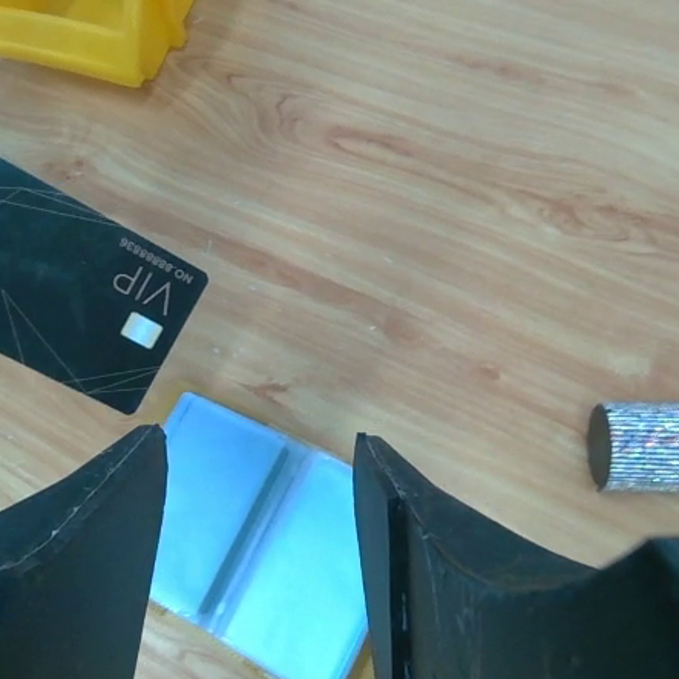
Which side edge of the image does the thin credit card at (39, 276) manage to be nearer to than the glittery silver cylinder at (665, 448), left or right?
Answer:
left
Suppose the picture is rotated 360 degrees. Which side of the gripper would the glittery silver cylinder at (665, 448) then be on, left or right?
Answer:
right
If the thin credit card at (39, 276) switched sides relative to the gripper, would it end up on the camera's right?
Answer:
yes
